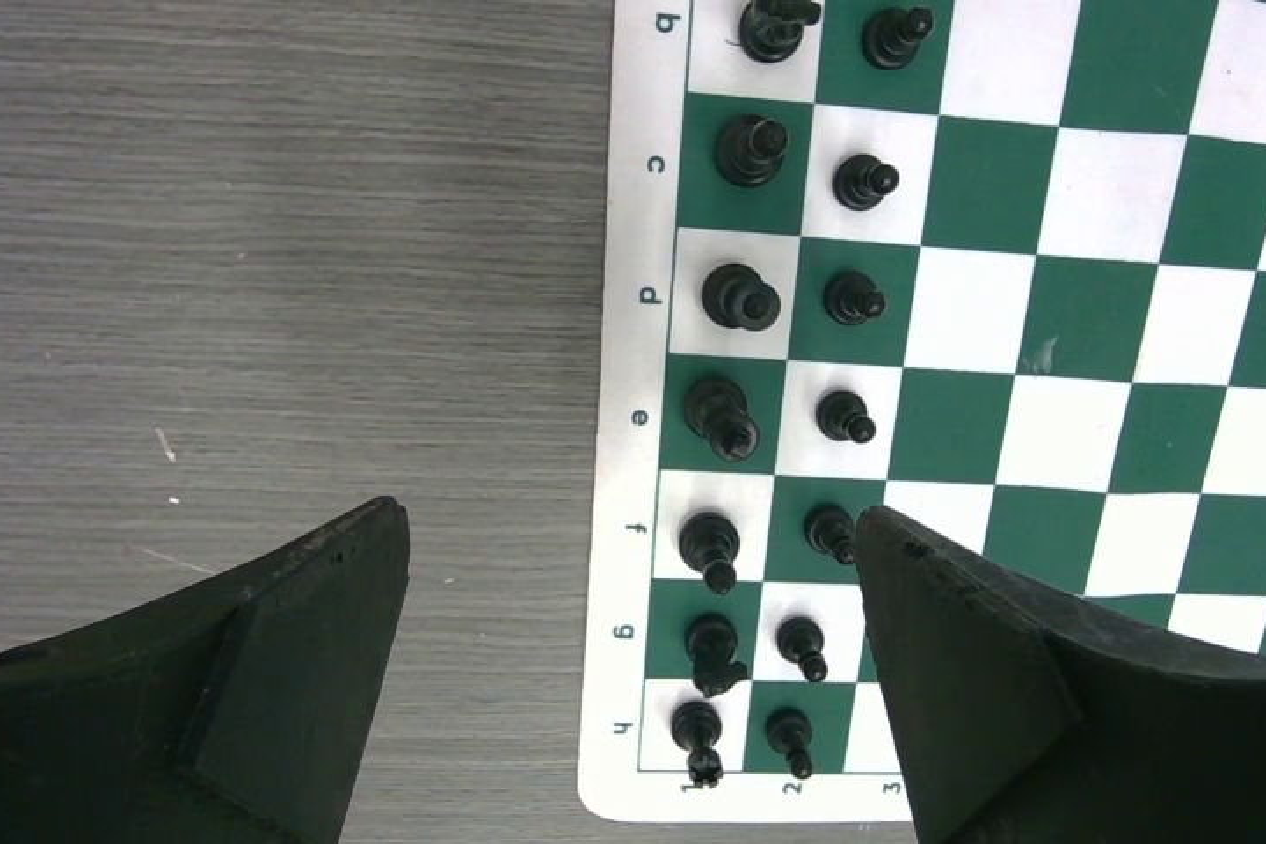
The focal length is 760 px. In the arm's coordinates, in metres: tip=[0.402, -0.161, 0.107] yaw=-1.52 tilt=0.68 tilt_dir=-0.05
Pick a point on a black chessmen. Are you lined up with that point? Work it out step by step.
Black chessmen: pixel (742, 303)
Where the gripper would land if lowered vertically: (608, 430)
Error right in the picture ≈ 0.032 m
Error up in the picture ≈ 0.040 m
Picture right, in the arm's axes = (cos(yaw), sin(yaw)) = (cos(-1.52), sin(-1.52)) = (0.051, -0.999)
Picture up, in the arm's axes = (-sin(yaw), cos(yaw)) = (0.999, 0.051)
Move = error right × picture right + error up × picture up = 0.032 × (0.051, -0.999) + 0.040 × (0.999, 0.051) = (0.042, -0.030) m
Target = tip + move = (0.402, -0.161) + (0.042, -0.030) = (0.444, -0.191) m
Length of the move = √(0.042² + (-0.030)²) = 0.052 m
Lined up (within 0.02 m)? 0.052 ≥ 0.02, so no
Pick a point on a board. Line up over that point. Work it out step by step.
Board: pixel (1115, 370)
Where the gripper would land if lowered vertically: (608, 430)
Error right in the picture ≈ 0.161 m
Error up in the picture ≈ 0.019 m
Picture right, in the arm's axes = (cos(yaw), sin(yaw)) = (cos(-1.52), sin(-1.52)) = (0.051, -0.999)
Picture up, in the arm's axes = (-sin(yaw), cos(yaw)) = (0.999, 0.051)
Move = error right × picture right + error up × picture up = 0.161 × (0.051, -0.999) + 0.019 × (0.999, 0.051) = (0.027, -0.160) m
Target = tip + move = (0.402, -0.161) + (0.027, -0.160) = (0.429, -0.321) m
Length of the move = √(0.027² + (-0.160)²) = 0.162 m
Lined up before the move (within 0.02 m)? 0.162 ≥ 0.02, so no
